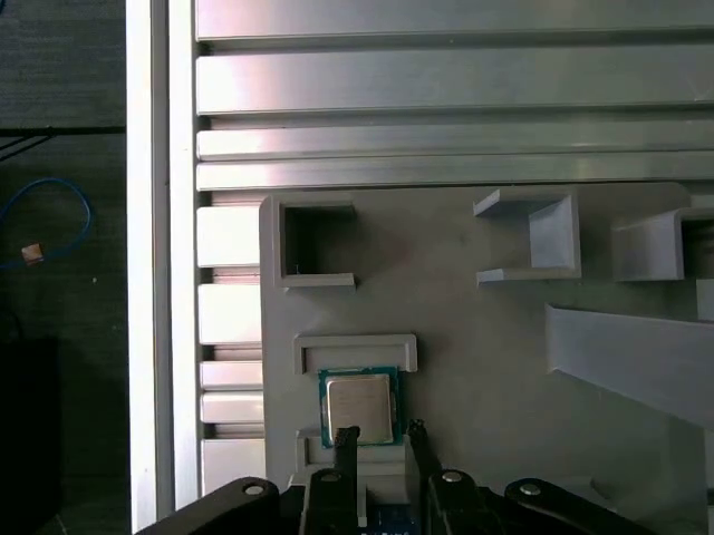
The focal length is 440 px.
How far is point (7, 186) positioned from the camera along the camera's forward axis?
3.628 feet

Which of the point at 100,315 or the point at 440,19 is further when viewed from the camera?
the point at 100,315

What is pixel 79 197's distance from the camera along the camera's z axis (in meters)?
1.10

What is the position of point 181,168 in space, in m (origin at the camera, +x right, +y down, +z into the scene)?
(-0.091, -0.054, 0.228)

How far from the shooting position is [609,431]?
0.22 metres

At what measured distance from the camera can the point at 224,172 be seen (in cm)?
22.8

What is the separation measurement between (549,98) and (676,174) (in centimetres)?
7.7

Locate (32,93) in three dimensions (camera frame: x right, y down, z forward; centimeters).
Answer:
(-83.0, -46.1, 111.6)

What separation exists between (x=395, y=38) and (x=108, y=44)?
119.4 centimetres

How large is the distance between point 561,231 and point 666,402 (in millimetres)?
77

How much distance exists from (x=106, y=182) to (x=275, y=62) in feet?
3.49

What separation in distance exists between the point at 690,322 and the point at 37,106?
1.42 m

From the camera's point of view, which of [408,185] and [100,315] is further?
[100,315]

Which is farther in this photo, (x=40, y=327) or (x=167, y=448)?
(x=40, y=327)

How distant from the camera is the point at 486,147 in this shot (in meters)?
0.23

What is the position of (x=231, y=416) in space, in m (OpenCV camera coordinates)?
(-0.064, 0.073, 0.225)

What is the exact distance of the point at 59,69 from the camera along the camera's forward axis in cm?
111.7

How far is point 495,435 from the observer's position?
0.22 meters

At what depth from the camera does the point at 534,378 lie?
21.7 centimetres

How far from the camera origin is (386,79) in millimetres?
228
